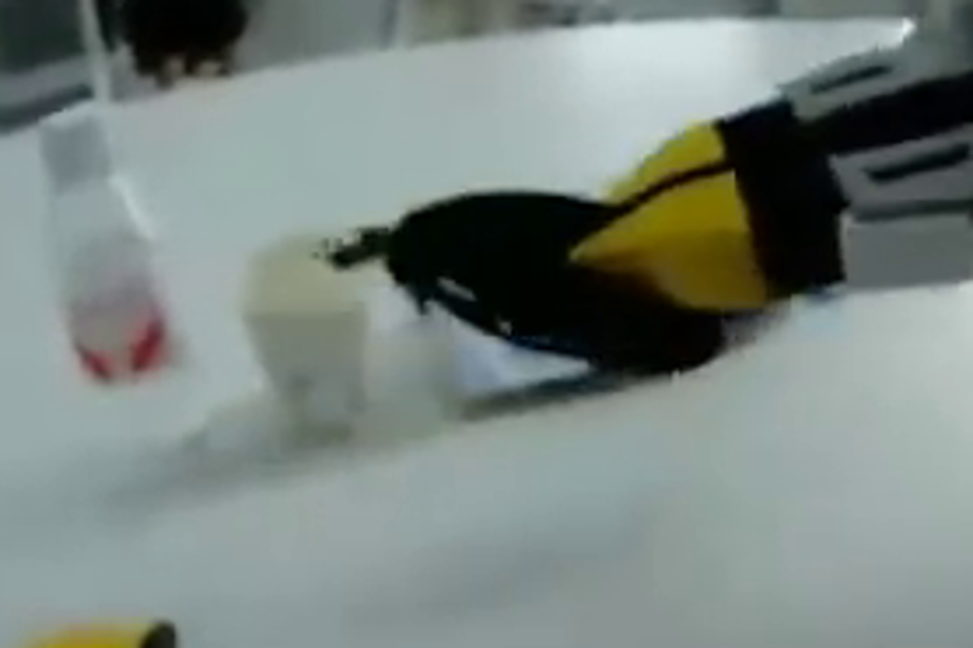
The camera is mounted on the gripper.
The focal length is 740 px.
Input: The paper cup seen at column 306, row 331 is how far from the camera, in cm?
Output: Around 30.3 centimetres
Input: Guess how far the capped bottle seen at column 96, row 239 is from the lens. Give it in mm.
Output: Around 243 millimetres
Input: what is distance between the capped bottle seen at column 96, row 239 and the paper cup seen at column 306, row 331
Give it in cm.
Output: Around 10.0 centimetres
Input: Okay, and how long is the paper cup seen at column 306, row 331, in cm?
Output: Around 9.0 centimetres
